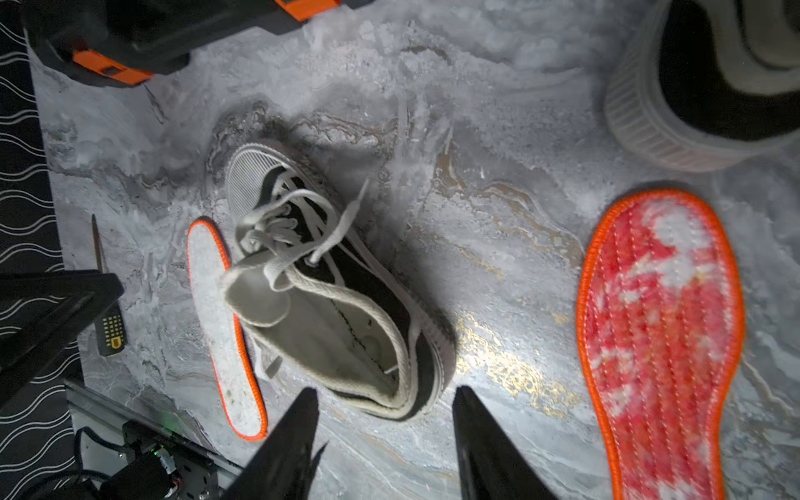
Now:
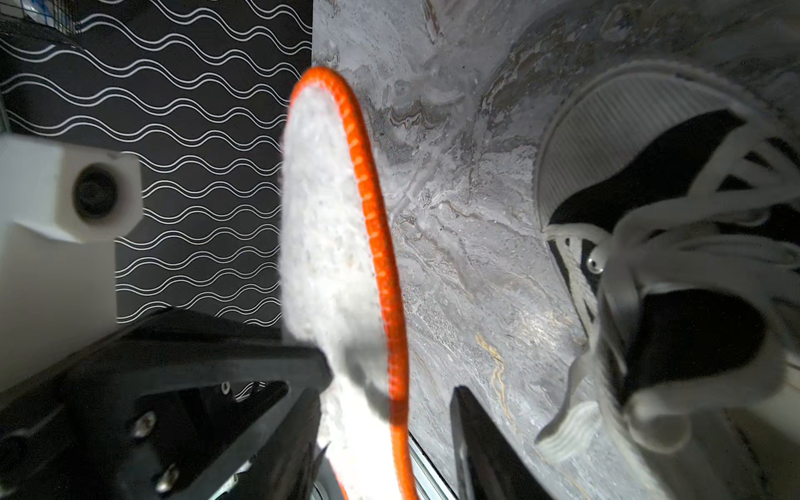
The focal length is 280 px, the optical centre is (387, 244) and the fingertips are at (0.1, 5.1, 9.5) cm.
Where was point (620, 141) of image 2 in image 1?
[252, 184]
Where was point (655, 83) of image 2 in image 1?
[254, 154]
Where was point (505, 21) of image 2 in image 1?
[204, 113]
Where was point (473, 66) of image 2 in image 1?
[194, 141]
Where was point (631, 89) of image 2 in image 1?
[247, 158]
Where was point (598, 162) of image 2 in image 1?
[248, 196]
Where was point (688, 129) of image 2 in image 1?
[268, 176]
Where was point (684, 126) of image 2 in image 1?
[268, 175]
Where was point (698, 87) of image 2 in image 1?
[269, 156]
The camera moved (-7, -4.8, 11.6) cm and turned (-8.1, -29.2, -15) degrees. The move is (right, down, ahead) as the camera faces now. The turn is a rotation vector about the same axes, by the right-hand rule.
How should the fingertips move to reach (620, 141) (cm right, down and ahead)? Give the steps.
Same point in image 1: (252, 184)
Lens distortion: small
Corrected for the turn = (252, 184) rotated by (8.1, 29.2, 15) degrees = (424, 134)
Parallax in x = 424 - 620 = -196 px
Pixels from centre = 424 - 387 = 37 px
Depth = (focal length * move right - pixels from centre * move ahead) / parallax = (280 * (-7) - 37 * 11.6) / (-196) = (-1960 - 429.2) / (-196) = -2389.2 / (-196) = 12.2 cm
Right of the camera: about 10.2 cm
Down from the camera: about -4.2 cm
From the fingertips = (right, down, depth) - fingertips = (10.2, -4.2, 12.2) - (0.1, 5.1, 9.5) = (10.1, -9.3, 2.7) cm
Between the fingers? no
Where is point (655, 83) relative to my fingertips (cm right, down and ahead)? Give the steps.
Same point in image 1: (254, 154)
Lens distortion: small
Corrected for the turn = (254, 154) rotated by (8.1, 29.2, 15) degrees = (433, 104)
Parallax in x = 433 - 655 = -222 px
Pixels from centre = 433 - 387 = 46 px
Depth = (focal length * move right - pixels from centre * move ahead) / parallax = (280 * (-7) - 46 * 11.6) / (-222) = (-1960 - 533.6) / (-222) = -2493.6 / (-222) = 11.2 cm
Right of the camera: about 10.8 cm
Down from the camera: about -6.0 cm
From the fingertips = (right, down, depth) - fingertips = (10.8, -6.0, 11.2) - (0.1, 5.1, 9.5) = (10.7, -11.1, 1.7) cm
Between the fingers? no
